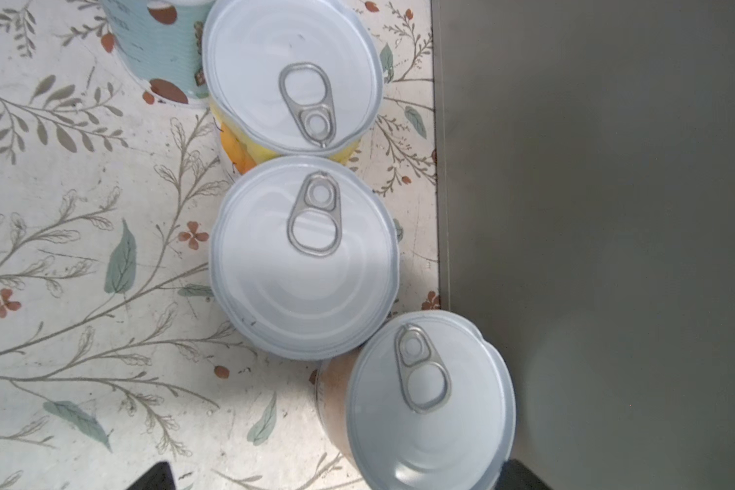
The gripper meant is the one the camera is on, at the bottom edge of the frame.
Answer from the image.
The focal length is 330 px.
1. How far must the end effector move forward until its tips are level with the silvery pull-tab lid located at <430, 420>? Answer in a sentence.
The silvery pull-tab lid located at <430, 420> lies ahead of the gripper tips, along the gripper axis, by 3.5 cm.
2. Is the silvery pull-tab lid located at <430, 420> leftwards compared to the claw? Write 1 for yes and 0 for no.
0
